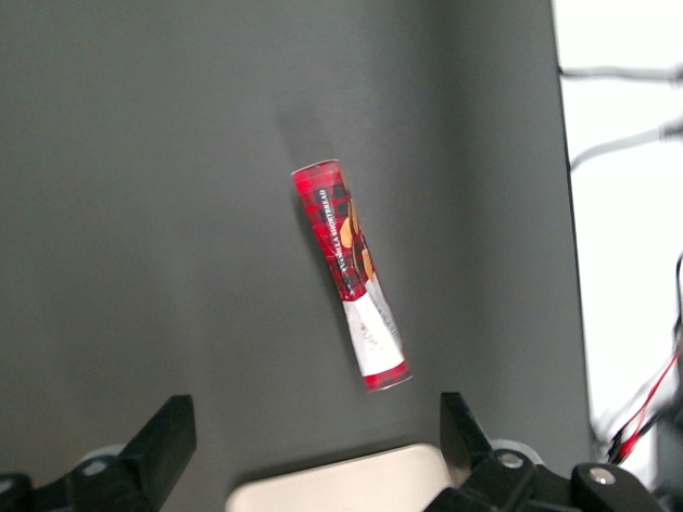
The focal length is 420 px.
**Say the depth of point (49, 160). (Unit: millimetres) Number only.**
454

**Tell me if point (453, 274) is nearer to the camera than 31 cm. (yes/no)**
No.

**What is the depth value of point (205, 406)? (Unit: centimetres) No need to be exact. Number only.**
49

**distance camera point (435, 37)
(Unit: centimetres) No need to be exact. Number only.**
44

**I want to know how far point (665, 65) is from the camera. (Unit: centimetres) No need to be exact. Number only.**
45

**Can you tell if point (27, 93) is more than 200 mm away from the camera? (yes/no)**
Yes.

